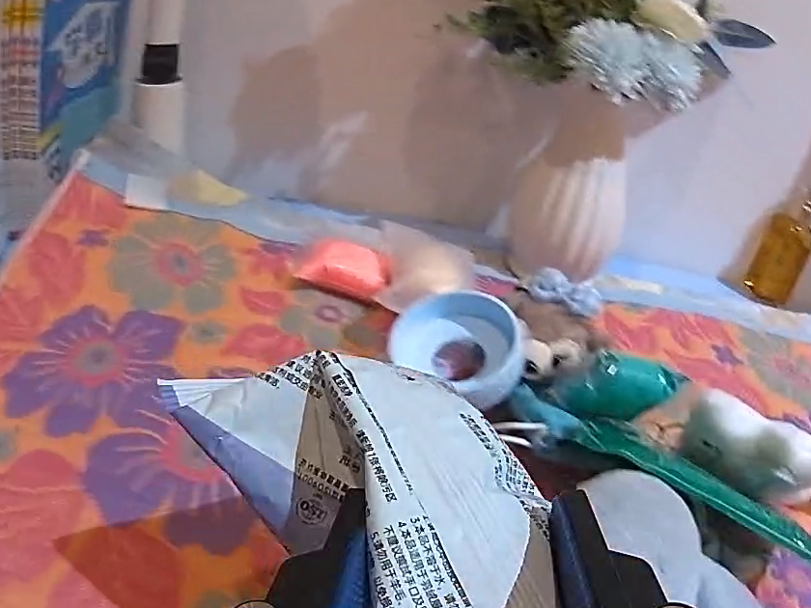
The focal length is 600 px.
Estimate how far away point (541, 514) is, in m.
0.12
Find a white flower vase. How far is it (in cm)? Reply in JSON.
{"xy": [567, 203], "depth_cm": 43.2}
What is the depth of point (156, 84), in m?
0.40
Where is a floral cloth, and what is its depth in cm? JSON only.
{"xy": [31, 508], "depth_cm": 20.6}
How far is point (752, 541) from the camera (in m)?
0.27
